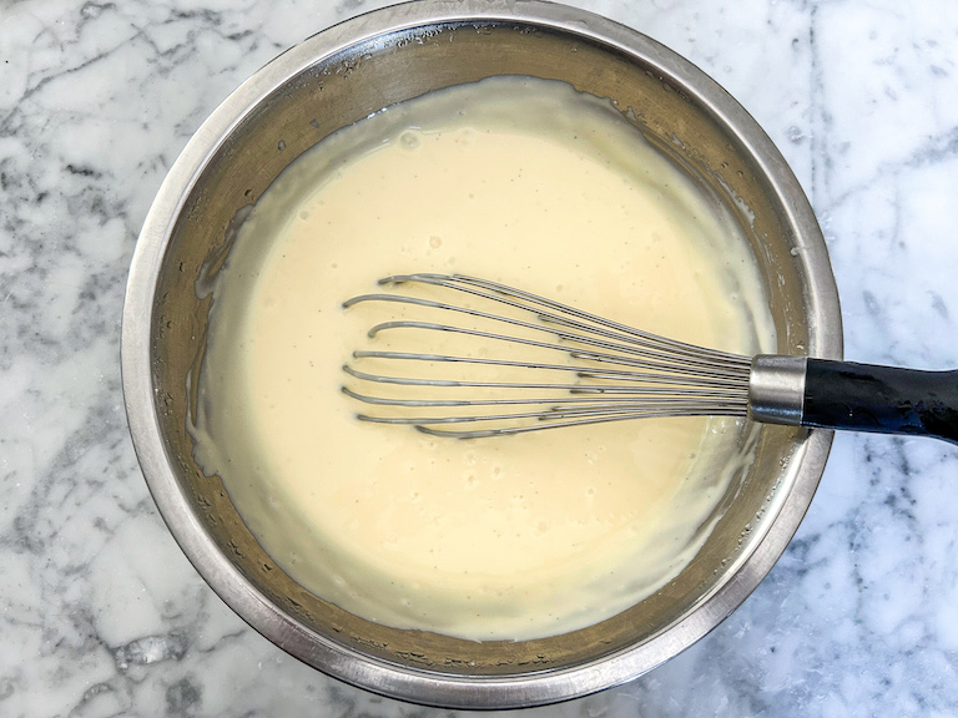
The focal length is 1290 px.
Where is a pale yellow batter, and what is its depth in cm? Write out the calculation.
Location: (473, 496)
Edge pixels: (383, 621), (568, 87)
Apparent span = sqrt((568 - 383)^2 + (621 - 87)^2) = 565 px
True span: about 21.7 cm
Distance = focal length * true span / apparent span = 1290 * 21.7 / 565 = 49.5 cm
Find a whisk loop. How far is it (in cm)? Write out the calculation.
Location: (549, 402)
Edge pixels: (354, 353), (747, 383)
Apparent span = sqrt((747 - 354)^2 + (383 - 353)^2) = 394 px
True span: about 14.3 cm
Distance = focal length * true span / apparent span = 1290 * 14.3 / 394 = 46.8 cm
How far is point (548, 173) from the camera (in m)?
0.515
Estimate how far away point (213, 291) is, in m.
0.490
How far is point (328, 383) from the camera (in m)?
0.495
